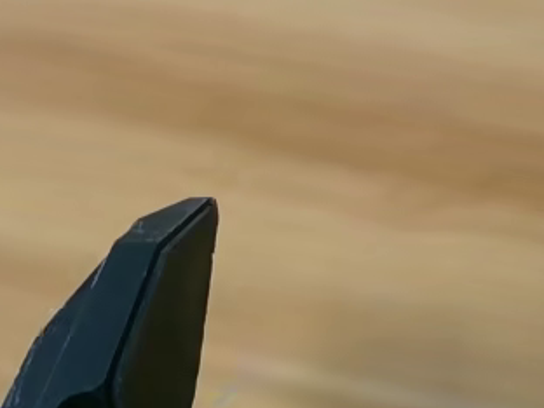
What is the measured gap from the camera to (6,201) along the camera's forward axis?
25.8 centimetres

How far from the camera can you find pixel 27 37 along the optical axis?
0.305 meters

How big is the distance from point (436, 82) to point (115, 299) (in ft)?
0.677

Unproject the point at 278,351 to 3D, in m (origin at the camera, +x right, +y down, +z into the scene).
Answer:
(0.002, 0.046, 0.215)

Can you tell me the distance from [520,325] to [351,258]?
5.8 cm

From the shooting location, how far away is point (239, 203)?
247 mm

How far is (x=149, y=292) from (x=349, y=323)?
13.4cm

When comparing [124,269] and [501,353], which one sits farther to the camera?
[501,353]

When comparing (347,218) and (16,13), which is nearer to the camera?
(347,218)

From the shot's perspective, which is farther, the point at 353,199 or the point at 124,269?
the point at 353,199

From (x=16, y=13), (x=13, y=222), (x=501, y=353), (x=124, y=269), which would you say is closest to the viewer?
(x=124, y=269)

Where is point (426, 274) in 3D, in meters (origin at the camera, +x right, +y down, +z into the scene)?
(0.051, 0.023, 0.223)

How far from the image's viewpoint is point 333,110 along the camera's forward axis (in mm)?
266

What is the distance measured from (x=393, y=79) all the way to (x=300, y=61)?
1.53 inches

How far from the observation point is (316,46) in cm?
28.5

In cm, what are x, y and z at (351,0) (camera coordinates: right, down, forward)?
(3.5, -8.9, 29.9)

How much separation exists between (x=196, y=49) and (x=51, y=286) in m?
0.115

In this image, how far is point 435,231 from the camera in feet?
0.762

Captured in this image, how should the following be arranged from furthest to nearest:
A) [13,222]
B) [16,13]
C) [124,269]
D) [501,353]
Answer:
[16,13]
[13,222]
[501,353]
[124,269]

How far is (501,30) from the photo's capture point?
0.920 ft

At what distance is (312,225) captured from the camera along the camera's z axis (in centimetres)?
23.8

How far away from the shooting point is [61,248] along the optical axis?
0.244 m
